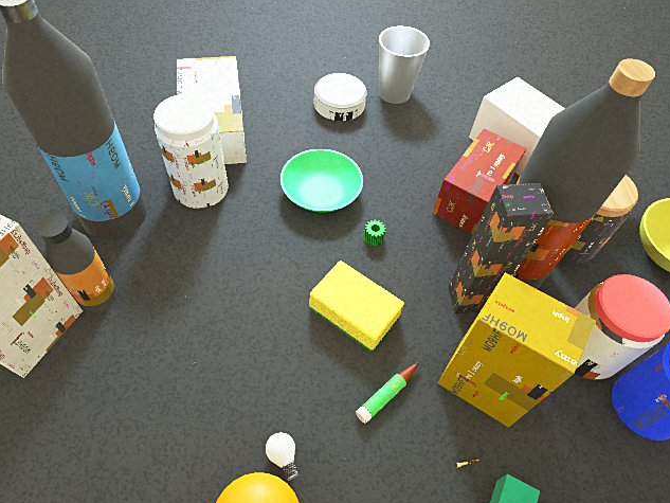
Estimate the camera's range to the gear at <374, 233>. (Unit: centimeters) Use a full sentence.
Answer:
The gear at <374, 233> sits 69.4 centimeters from the camera.
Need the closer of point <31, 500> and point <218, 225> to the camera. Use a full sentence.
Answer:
For point <31, 500> versus point <218, 225>, closer to the camera is point <31, 500>.
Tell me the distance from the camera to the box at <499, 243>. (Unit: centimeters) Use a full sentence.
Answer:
The range from the camera to the box at <499, 243> is 53.1 centimeters.
